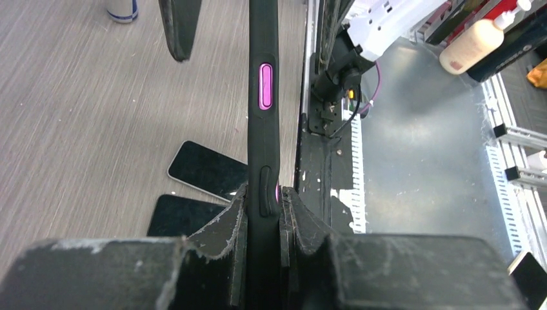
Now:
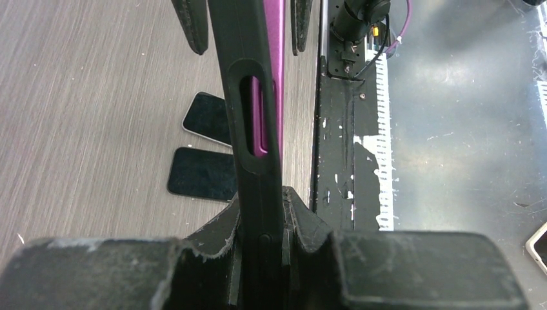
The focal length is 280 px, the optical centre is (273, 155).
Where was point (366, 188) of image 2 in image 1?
hidden
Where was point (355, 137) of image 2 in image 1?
[332, 191]
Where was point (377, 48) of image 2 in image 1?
[352, 109]
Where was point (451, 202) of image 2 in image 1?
hidden
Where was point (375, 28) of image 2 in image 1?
[351, 91]
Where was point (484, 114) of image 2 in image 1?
[444, 173]
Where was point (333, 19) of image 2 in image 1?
[314, 81]
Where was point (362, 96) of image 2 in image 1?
[339, 152]
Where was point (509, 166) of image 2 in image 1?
[468, 222]
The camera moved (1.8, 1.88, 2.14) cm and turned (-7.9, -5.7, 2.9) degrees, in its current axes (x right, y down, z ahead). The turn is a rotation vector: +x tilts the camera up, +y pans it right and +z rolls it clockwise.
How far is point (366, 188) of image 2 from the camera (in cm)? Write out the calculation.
Same point in image 1: hidden, so can't triangulate
Estimated depth ≈ 44.8 cm
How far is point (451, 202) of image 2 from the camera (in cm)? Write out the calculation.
Same point in image 1: hidden, so can't triangulate
Estimated depth ≈ 46.6 cm
